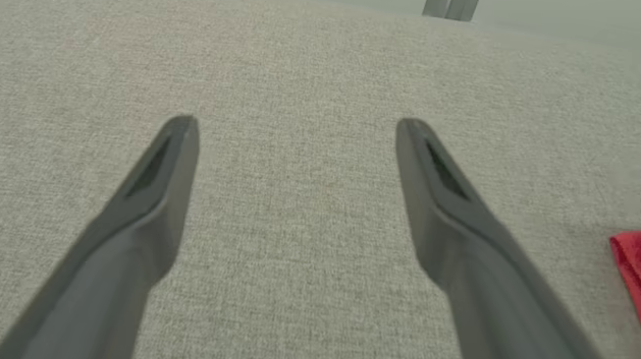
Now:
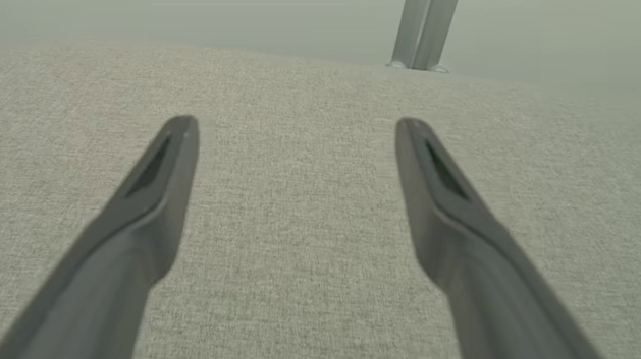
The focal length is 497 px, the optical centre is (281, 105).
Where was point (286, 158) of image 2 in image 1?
[319, 98]
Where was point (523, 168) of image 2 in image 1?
[571, 122]
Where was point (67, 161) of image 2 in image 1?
[89, 90]
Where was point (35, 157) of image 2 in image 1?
[55, 84]
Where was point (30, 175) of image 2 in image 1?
[50, 102]
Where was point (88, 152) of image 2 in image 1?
[110, 82]
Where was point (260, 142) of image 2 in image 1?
[291, 81]
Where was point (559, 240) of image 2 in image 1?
[610, 197]
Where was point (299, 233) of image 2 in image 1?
[332, 174]
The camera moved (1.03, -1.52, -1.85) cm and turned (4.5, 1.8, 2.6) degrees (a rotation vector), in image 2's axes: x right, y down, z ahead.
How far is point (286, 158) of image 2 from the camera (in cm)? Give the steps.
Match in image 1: (319, 98)
Lens distortion: small
Corrected for the turn = (319, 98) rotated by (-4.5, -1.8, -2.6) degrees = (304, 136)
Shift in y = 136 − 158 = -22 px
Pixels from centre = 136 − 105 = 31 px
Depth = (focal length × move down − pixels from centre × move ahead) / shift = (497 × (-1.52) − 31 × (-1.85)) / (-22) = (-755.44 − (-57.35)) / (-22) = -698.09 / (-22) = 31.7 cm
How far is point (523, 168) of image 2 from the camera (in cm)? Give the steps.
Match in image 1: (571, 122)
Lens distortion: small
Corrected for the turn = (571, 122) rotated by (-4.5, -1.8, -2.6) degrees = (553, 148)
Shift in x = 553 − 523 = 30 px
Pixels from centre = 553 − 281 = 272 px
Depth = (focal length × move right − pixels from centre × move ahead) / shift = (497 × 1.03 − 272 × (-1.85)) / 30 = (511.91 − (-503.2)) / 30 = 1015.11 / 30 = 33.8 cm
